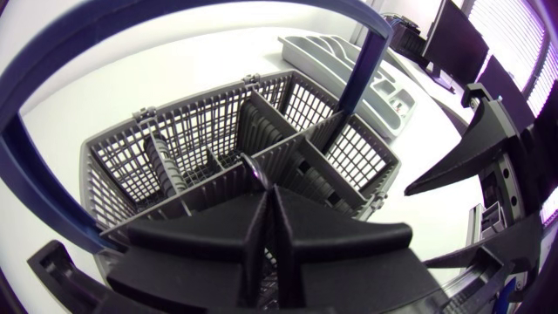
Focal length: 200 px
(1) So how far away from us is the spoon seen at 255,168 in this picture (millimeters)? No need to be exact.
Solution: 103 millimetres
(2) So how far away from us is the cutlery basket seen at 187,131 in this picture (millimeters)? No need to be exact.
Solution: 171 millimetres
(3) So how far away from us is the surface at 228,102 in this picture (millimeters)? No need to be exact.
Solution: 177 millimetres
(4) So how far away from us is the surface at 301,66 in this picture (millimeters)? No need to be exact.
Solution: 443 millimetres
(5) So how far away from us is the surface at 276,29 in this picture (millimeters)? No need to be exact.
Solution: 656 millimetres
(6) So how far away from us is the surface at 402,95 in this picture (millimeters)? No need to be exact.
Solution: 493 millimetres
